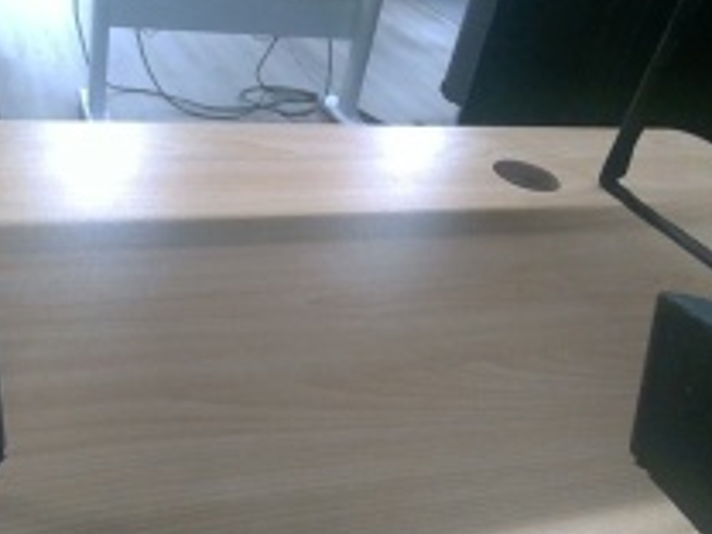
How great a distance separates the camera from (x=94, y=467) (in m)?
0.219

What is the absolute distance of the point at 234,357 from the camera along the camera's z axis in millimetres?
279

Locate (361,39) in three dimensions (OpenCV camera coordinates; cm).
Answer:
(0.7, -58.3, 193.2)

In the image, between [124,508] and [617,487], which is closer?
[124,508]

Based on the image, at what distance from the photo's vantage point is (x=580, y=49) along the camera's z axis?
1.556 m

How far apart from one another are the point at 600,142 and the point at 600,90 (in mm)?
1032

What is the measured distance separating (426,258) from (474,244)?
0.115ft

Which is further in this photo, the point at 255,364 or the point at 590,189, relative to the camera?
the point at 590,189

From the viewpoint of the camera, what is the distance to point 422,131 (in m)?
0.519

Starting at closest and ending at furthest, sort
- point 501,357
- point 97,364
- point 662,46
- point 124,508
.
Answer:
point 124,508 → point 97,364 → point 501,357 → point 662,46

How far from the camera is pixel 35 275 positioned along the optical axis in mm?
292

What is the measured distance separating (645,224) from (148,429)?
0.338m

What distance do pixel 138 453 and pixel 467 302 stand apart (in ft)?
0.570

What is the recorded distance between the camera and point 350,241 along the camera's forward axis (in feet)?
1.221

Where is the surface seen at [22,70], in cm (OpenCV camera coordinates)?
(-92.5, -54.8, 196.2)

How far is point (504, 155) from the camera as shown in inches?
20.20

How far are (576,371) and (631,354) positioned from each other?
0.117ft

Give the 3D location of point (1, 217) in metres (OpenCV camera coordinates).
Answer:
(-0.162, -0.023, 0.322)

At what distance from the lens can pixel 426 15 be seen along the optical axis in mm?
3300

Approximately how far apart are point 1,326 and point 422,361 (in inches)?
6.45

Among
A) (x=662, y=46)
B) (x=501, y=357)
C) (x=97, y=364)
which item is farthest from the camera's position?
(x=662, y=46)

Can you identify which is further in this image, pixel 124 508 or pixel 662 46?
pixel 662 46

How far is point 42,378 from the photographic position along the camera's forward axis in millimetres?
246
